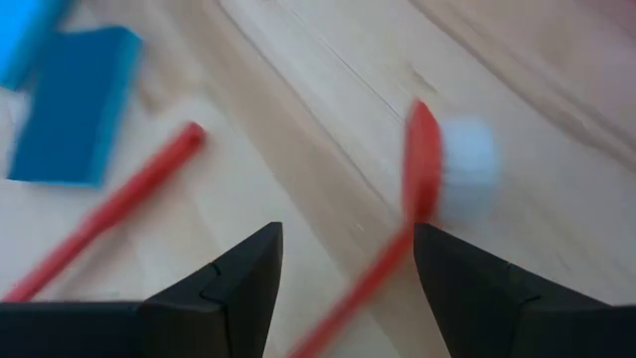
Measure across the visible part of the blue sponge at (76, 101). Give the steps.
Actual size: about 9.5 cm
Opposite edges: (54, 182), (96, 30)
Size in pixels = sqrt((96 - 54)^2 + (182 - 30)^2) = 158 px
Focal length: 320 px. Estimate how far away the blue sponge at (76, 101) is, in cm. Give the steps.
Depth = focal length * actual size / size in pixels = 320 * 9.5 / 158 = 19.2 cm
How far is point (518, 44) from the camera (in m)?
0.150
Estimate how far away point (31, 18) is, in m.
0.195
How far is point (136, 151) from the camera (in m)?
0.182
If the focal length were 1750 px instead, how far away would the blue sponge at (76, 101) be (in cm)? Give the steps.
Depth = focal length * actual size / size in pixels = 1750 * 9.5 / 158 = 105.2 cm
